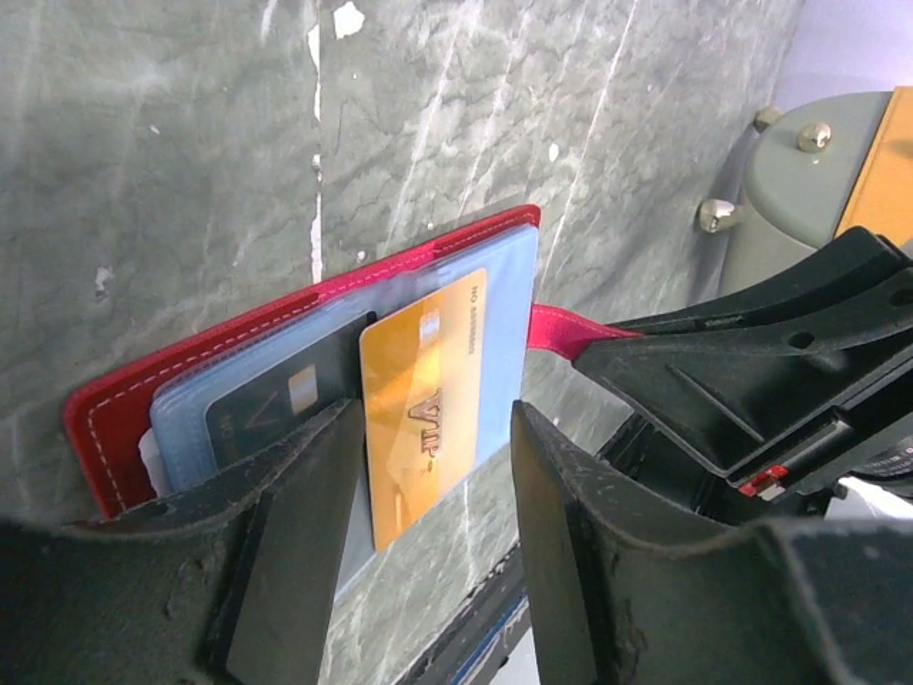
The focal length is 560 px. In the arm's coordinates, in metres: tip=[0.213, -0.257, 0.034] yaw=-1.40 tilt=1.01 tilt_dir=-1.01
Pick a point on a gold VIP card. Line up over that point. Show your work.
Gold VIP card: pixel (420, 353)
Going straight down, the gripper lands at: (400, 390)
Error right in the image ~ 0.010 m
Error up in the image ~ 0.008 m
Image right, in the arm's axes = (cos(yaw), sin(yaw)) = (cos(-1.40), sin(-1.40)) = (0.170, -0.985)
Image up, in the arm's axes = (-sin(yaw), cos(yaw)) = (0.985, 0.170)
Move = error right * image right + error up * image up = 0.010 * (0.170, -0.985) + 0.008 * (0.985, 0.170) = (0.010, -0.008) m
Goal = tip + move = (0.213, -0.257) + (0.010, -0.008) = (0.223, -0.265) m
Length of the move = sqrt(0.010**2 + (-0.008)**2) = 0.013 m
Lined up already (within 0.02 m)? 0.013 < 0.02, so yes
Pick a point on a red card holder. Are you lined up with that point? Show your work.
Red card holder: pixel (106, 414)
Going straight down, the gripper lands at: (400, 390)
Error right in the image ~ -0.069 m
Error up in the image ~ 0.032 m, ignoring height (the point only appears below the landing spot because of the viewpoint)
Image right, in the arm's axes = (cos(yaw), sin(yaw)) = (cos(-1.40), sin(-1.40)) = (0.170, -0.985)
Image up, in the arm's axes = (-sin(yaw), cos(yaw)) = (0.985, 0.170)
Move = error right * image right + error up * image up = -0.069 * (0.170, -0.985) + 0.032 * (0.985, 0.170) = (0.020, 0.073) m
Goal = tip + move = (0.213, -0.257) + (0.020, 0.073) = (0.233, -0.184) m
Length of the move = sqrt(0.020**2 + 0.073**2) = 0.076 m
Lined up (within 0.02 m)? 0.076 >= 0.02, so no
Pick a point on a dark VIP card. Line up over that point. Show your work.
Dark VIP card: pixel (251, 417)
Going straight down, the gripper lands at: (400, 390)
Error right in the image ~ -0.044 m
Error up in the image ~ 0.018 m, ignoring height (the point only appears below the landing spot because of the viewpoint)
Image right, in the arm's axes = (cos(yaw), sin(yaw)) = (cos(-1.40), sin(-1.40)) = (0.170, -0.985)
Image up, in the arm's axes = (-sin(yaw), cos(yaw)) = (0.985, 0.170)
Move = error right * image right + error up * image up = -0.044 * (0.170, -0.985) + 0.018 * (0.985, 0.170) = (0.010, 0.046) m
Goal = tip + move = (0.213, -0.257) + (0.010, 0.046) = (0.223, -0.211) m
Length of the move = sqrt(0.010**2 + 0.046**2) = 0.047 m
Lined up already (within 0.02 m)? 0.047 >= 0.02, so no
